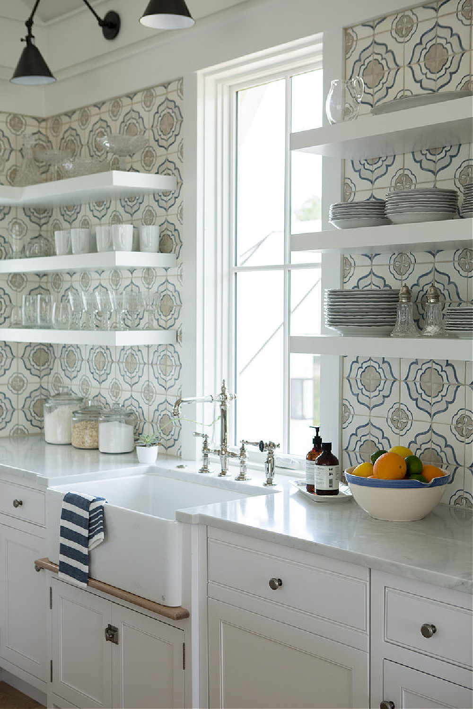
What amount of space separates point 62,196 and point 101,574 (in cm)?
177

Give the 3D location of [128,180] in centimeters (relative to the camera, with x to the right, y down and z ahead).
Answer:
(-44, -72, 332)

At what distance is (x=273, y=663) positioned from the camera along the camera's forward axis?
2205 millimetres

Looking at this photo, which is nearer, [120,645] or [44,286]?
[120,645]

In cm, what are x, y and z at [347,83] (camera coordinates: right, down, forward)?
(34, -83, 247)

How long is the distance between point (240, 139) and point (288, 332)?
0.86 metres

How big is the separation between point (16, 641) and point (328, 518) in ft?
5.25

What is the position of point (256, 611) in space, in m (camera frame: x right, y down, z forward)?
(0.06, 0.71, 2.24)

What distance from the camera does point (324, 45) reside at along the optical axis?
2.79 m

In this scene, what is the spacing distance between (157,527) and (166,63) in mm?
2004

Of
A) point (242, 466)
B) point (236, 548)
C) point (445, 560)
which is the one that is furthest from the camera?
point (242, 466)

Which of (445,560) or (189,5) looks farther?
(189,5)

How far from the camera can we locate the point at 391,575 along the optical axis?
6.34 feet

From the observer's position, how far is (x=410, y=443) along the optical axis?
8.45ft

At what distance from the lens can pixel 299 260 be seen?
3.13 m

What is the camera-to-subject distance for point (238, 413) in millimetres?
3416

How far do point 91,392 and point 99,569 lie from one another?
1.36 metres

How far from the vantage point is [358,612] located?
2.00m

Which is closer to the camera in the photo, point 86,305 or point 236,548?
point 236,548

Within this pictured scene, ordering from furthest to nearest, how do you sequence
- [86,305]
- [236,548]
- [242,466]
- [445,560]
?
[86,305]
[242,466]
[236,548]
[445,560]

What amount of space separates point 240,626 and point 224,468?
0.85 m

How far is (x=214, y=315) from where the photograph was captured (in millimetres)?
3422

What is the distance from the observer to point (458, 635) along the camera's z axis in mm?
1805
